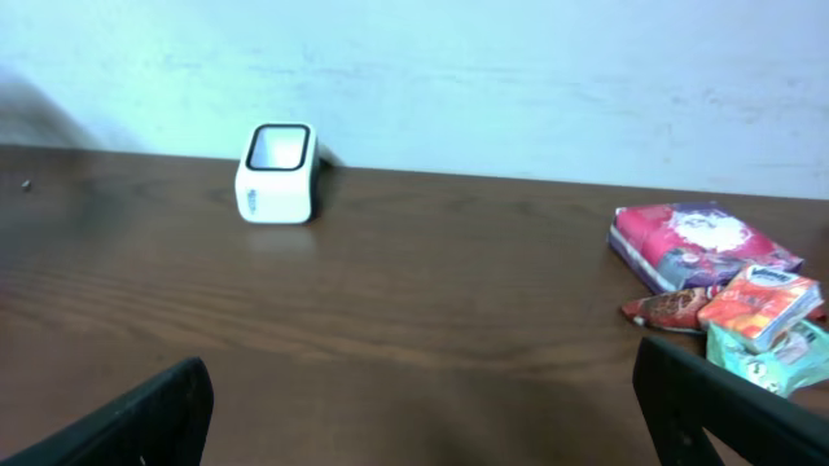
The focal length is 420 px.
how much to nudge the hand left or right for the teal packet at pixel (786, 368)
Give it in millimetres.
Right 287 mm
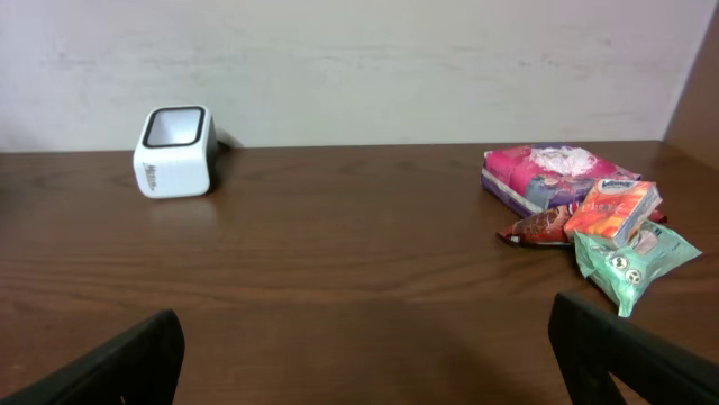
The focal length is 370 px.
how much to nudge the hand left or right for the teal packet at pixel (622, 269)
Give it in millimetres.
Right 225 mm
